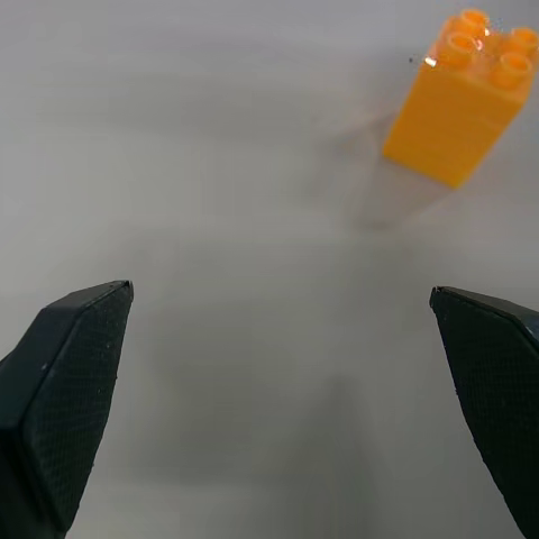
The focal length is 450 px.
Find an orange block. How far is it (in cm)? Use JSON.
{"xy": [474, 79], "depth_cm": 12.2}
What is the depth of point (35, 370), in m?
0.062
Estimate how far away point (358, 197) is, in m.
0.146
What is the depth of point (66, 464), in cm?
6.5
